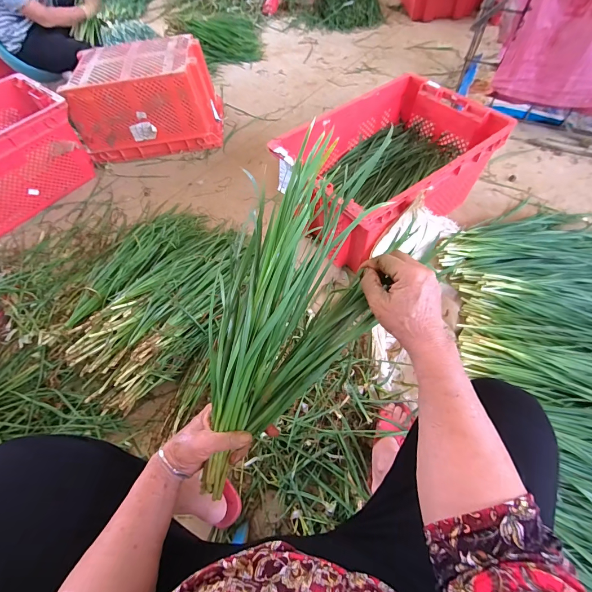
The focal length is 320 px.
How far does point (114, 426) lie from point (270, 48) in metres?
2.31

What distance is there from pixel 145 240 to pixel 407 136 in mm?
1012

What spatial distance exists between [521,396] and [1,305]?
1438 millimetres

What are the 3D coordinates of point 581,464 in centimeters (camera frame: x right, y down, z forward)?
(56.8, 33.7, 65.0)

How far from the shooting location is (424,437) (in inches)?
13.66

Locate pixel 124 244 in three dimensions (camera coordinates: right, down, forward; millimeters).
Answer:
(-596, -179, 1085)

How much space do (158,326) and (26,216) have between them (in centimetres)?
96.3

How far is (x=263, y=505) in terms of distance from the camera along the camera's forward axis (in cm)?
73.6

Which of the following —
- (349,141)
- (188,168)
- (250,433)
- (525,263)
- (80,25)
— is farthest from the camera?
(80,25)

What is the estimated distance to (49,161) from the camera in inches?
50.00

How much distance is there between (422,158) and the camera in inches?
44.14

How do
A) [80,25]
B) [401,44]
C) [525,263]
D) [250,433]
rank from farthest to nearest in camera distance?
1. [401,44]
2. [80,25]
3. [525,263]
4. [250,433]

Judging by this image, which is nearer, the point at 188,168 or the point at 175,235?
the point at 175,235

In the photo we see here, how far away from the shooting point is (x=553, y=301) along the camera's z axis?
2.906 feet

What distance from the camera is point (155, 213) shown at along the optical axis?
4.254 ft

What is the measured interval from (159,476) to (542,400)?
31.94 inches

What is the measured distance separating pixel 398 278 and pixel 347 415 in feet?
1.82

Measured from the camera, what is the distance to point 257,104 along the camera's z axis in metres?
1.73

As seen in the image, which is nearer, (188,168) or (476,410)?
(476,410)

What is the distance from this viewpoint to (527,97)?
4.518 feet

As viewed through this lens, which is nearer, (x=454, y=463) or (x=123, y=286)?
(x=454, y=463)

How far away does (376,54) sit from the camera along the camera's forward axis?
192.0 centimetres

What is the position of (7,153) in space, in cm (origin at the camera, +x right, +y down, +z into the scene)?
(-108.3, -53.4, 115.6)
